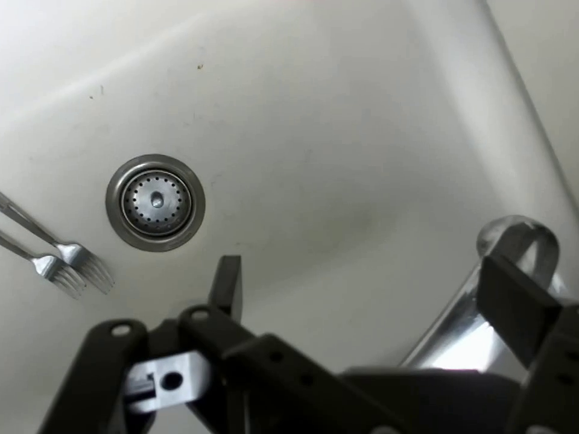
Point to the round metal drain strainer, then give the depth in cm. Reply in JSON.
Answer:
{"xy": [155, 202], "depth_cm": 51.4}

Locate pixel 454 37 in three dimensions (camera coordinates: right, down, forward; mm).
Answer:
(121, -132, 329)

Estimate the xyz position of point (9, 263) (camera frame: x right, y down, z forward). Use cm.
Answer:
(-31.9, 5.3, 49.6)

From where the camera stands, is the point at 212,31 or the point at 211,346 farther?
the point at 212,31

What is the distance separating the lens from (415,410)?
86 mm

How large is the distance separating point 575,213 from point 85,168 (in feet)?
1.58

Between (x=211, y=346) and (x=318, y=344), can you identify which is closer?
(x=211, y=346)

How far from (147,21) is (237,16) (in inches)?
3.92

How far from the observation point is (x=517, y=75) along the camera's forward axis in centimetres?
33.5

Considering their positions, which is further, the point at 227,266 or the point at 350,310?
the point at 350,310

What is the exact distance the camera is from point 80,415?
0.267 ft

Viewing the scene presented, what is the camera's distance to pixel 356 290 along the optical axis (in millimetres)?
510

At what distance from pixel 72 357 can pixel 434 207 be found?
0.44 m

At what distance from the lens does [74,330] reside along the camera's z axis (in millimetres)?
506

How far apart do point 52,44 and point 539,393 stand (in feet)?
1.82

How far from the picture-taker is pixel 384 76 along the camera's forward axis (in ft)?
1.45

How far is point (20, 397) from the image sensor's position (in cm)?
49.6

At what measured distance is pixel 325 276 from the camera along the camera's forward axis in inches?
20.37
